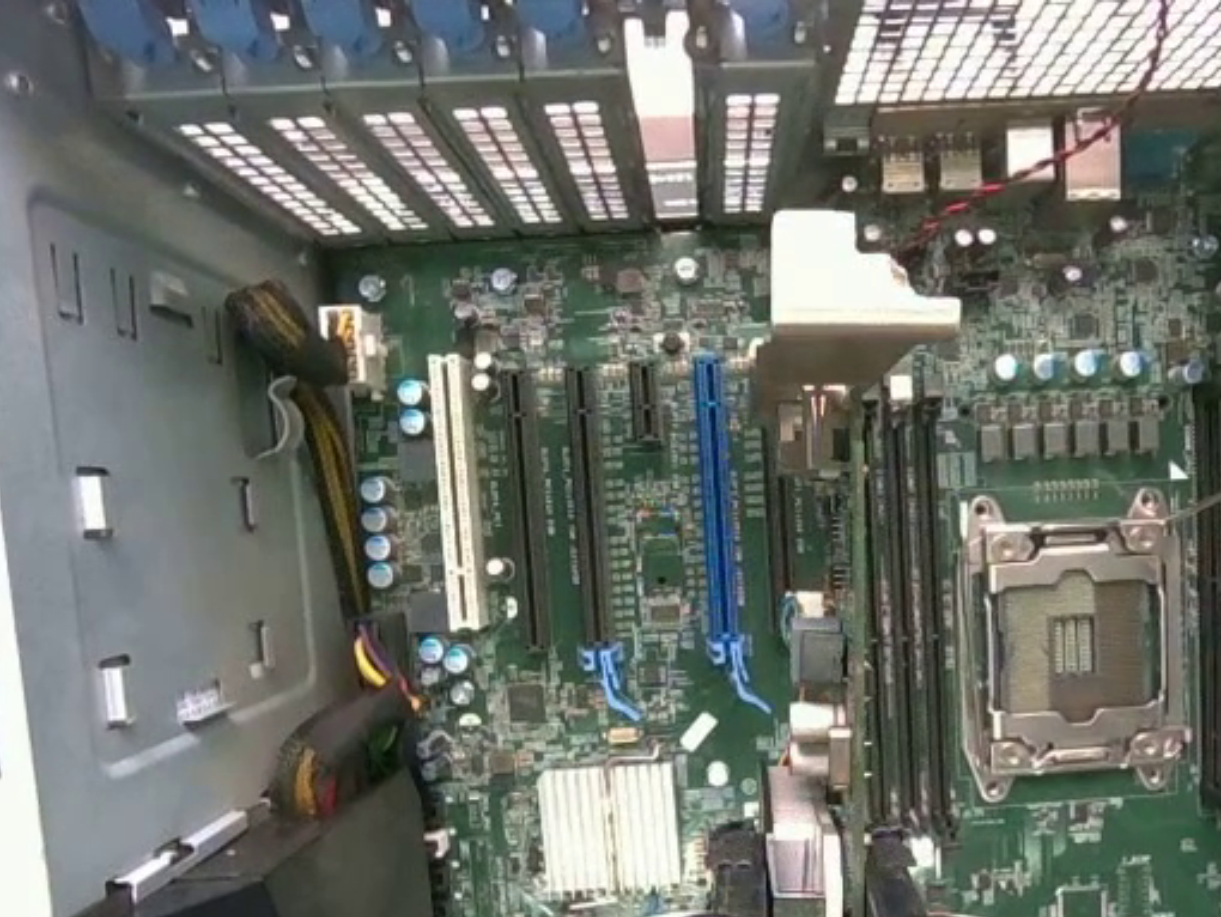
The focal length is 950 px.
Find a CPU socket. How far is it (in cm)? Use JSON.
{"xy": [1068, 604], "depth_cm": 31.2}
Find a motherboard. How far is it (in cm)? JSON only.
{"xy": [621, 563], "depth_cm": 30.8}
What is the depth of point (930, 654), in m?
0.31
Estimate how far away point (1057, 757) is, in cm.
31.6
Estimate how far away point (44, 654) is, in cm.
17.1
